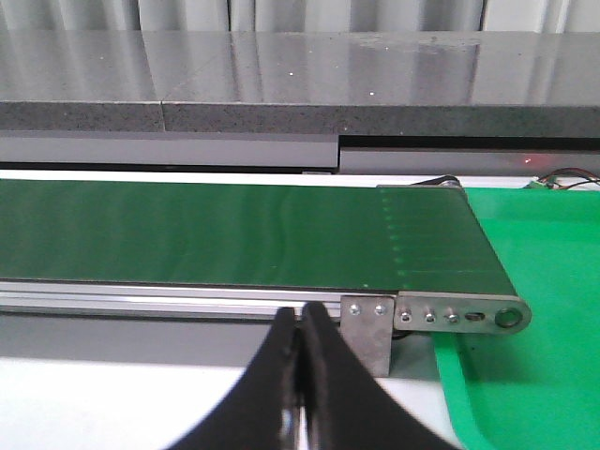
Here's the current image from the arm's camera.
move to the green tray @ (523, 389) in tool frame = 14.6 centimetres right, then 14.6 centimetres down, then 15.1 centimetres forward.
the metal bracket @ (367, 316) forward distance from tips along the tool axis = 15.9 centimetres.
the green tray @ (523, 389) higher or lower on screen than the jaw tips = Lower.
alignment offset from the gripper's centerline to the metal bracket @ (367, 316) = 4.2 centimetres right, then 9.6 centimetres down.
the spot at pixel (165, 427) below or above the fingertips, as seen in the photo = Below.
